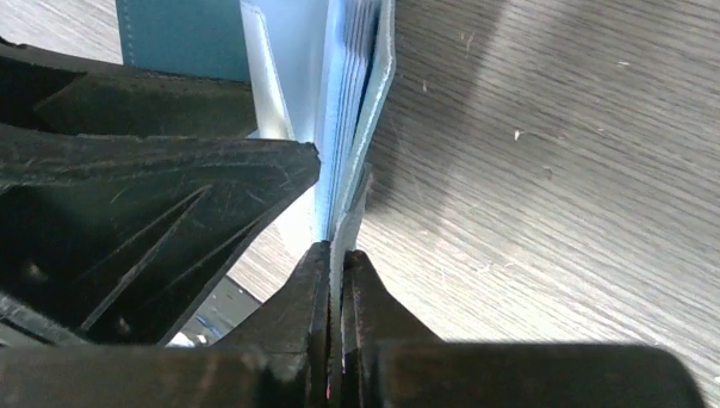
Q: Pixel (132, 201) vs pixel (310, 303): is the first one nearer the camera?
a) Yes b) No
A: b
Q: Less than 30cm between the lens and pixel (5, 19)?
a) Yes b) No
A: b
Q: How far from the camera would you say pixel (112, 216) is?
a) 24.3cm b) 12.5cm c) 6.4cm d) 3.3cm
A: b
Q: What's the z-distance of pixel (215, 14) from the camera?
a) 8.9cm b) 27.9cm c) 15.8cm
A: c
